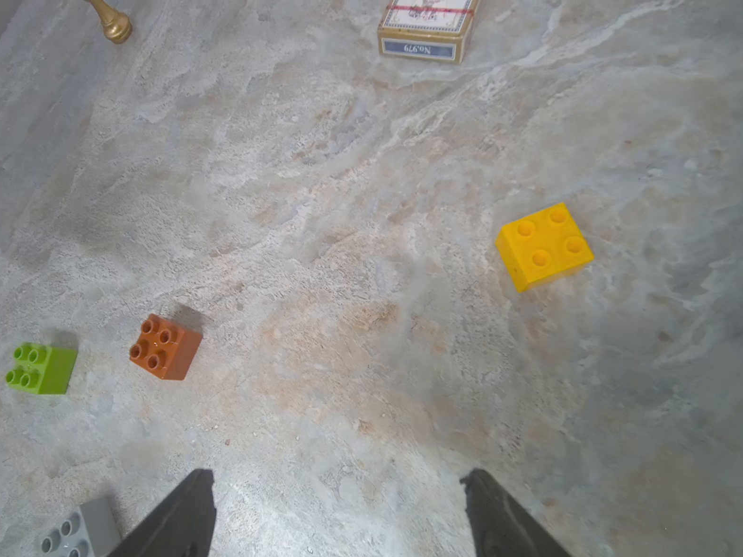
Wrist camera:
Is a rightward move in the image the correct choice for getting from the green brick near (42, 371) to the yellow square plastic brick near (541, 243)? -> yes
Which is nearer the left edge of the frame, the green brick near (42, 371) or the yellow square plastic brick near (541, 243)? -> the green brick
